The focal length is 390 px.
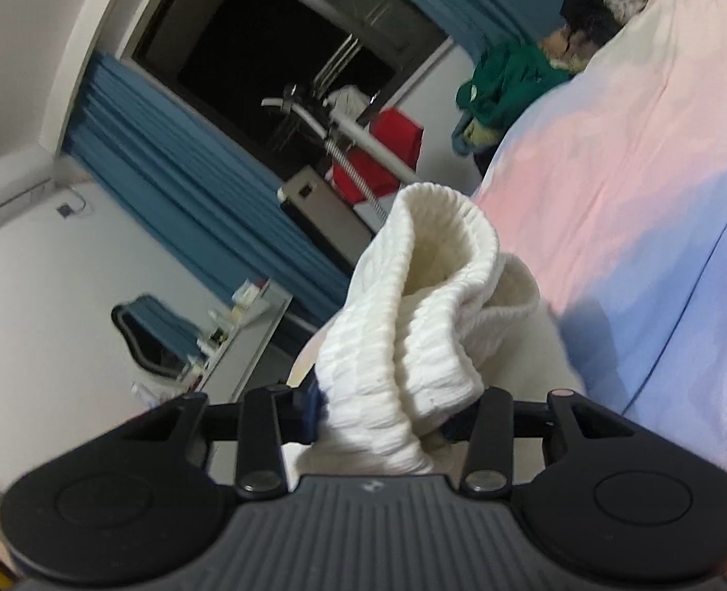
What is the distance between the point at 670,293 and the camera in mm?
197

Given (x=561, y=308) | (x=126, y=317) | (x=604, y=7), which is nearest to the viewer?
(x=561, y=308)

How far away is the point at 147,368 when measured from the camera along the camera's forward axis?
1.933m

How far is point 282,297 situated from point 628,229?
2.021 m

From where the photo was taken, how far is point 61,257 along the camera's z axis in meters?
1.878

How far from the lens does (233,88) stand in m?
2.061

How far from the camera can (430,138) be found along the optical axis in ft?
5.833

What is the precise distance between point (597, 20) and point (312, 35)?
1.497 m

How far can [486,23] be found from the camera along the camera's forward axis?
1.369 m

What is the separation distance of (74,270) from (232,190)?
1.132 meters

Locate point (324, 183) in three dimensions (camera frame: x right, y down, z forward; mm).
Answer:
(-154, -440, 1485)

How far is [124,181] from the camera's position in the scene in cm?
218.7

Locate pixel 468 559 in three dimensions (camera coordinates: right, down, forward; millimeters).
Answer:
(14, 37, 44)

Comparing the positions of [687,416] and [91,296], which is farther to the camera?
[91,296]

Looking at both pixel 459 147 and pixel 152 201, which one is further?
pixel 152 201

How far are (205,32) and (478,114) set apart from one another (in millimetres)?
1792

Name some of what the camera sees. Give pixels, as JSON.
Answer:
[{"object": "ribbed cuff", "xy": [420, 289]}]

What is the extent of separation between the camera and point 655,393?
173mm
